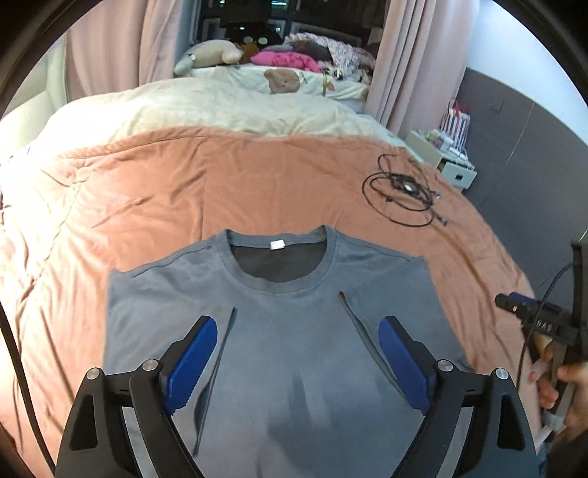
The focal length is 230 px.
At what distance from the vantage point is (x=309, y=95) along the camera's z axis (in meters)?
0.81

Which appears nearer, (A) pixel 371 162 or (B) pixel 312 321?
(B) pixel 312 321

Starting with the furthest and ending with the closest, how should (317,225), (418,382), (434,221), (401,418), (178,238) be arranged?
(434,221)
(317,225)
(178,238)
(401,418)
(418,382)

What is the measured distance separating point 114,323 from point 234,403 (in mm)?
198

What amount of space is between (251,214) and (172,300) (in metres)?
0.21

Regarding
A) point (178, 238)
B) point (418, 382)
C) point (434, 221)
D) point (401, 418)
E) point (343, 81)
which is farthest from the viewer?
point (343, 81)

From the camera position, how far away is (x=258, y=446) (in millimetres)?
174

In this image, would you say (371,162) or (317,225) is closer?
(317,225)

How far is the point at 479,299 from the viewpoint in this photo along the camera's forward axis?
0.35 metres

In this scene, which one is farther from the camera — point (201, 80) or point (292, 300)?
point (201, 80)

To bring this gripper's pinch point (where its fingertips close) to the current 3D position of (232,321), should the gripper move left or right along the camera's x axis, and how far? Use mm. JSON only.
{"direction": "left", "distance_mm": 80}

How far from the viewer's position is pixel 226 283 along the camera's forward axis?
1.004 ft

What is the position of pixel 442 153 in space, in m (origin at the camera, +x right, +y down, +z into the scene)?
(0.840, -0.574, 0.990)

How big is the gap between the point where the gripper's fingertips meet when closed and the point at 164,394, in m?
0.09

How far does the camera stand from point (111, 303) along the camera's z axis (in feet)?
0.80

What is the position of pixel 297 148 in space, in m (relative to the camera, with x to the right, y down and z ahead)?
(0.007, -0.285, 0.559)

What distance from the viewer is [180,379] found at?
67mm

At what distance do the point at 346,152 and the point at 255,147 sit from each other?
256 millimetres

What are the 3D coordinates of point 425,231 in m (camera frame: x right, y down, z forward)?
(0.300, -0.053, 0.457)

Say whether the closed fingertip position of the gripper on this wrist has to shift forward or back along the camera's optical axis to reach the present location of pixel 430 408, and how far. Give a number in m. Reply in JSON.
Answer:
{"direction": "back", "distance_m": 0.081}

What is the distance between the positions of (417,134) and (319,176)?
1135mm

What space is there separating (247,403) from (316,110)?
2.787ft

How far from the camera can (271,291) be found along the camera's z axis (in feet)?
1.01

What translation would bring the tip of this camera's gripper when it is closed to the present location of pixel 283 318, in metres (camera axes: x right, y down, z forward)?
(-0.014, 0.049, 0.155)

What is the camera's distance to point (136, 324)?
23.5 cm

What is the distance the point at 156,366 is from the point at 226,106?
30.87 inches

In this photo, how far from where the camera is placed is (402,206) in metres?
0.49
